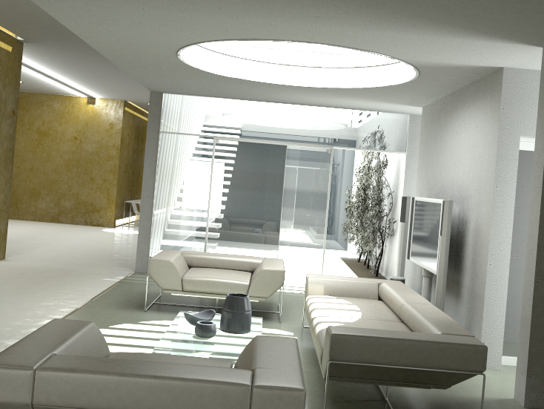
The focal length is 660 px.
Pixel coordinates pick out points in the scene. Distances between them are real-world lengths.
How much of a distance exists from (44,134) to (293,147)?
9484 millimetres

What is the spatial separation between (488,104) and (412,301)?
2.05 metres

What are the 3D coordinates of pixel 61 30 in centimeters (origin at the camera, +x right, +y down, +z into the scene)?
(-284, -235, 885)

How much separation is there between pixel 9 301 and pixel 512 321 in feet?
16.8

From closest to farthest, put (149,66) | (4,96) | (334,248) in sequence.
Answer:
(149,66) → (4,96) → (334,248)

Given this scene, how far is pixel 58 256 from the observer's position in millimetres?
10866

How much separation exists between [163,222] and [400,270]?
3604 millimetres

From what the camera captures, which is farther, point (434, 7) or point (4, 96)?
point (4, 96)

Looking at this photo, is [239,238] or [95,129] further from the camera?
[95,129]

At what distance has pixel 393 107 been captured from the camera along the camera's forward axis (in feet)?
30.2

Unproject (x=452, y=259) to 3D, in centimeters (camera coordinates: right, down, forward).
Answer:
(192, 58, 699)

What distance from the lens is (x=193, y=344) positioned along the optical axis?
5.13 m

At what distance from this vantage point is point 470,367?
4205 mm

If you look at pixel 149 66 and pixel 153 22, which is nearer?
pixel 153 22

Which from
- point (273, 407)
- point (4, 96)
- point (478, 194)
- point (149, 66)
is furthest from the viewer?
point (4, 96)

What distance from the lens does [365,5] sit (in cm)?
426

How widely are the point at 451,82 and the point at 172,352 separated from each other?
4.05 meters

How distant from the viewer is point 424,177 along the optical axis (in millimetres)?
8553

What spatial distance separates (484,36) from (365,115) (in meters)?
5.02

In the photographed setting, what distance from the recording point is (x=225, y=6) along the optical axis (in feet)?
15.0

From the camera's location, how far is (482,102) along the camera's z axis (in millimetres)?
6351

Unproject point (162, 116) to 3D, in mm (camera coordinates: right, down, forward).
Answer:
(-1631, -1307, 9795)

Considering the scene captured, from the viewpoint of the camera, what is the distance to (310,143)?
982cm
